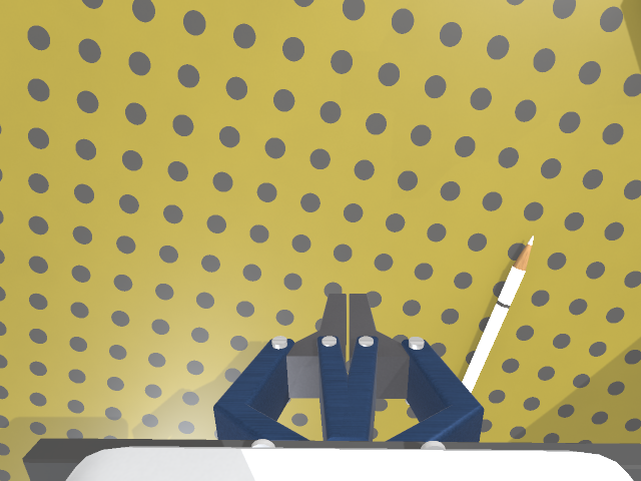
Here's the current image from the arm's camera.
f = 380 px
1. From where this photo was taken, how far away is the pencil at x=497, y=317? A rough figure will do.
About 21 cm.
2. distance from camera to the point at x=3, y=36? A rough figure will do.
About 19 cm.
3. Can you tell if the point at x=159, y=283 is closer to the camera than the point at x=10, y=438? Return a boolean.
True
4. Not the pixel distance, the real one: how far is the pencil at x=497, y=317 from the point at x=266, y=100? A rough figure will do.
About 17 cm.
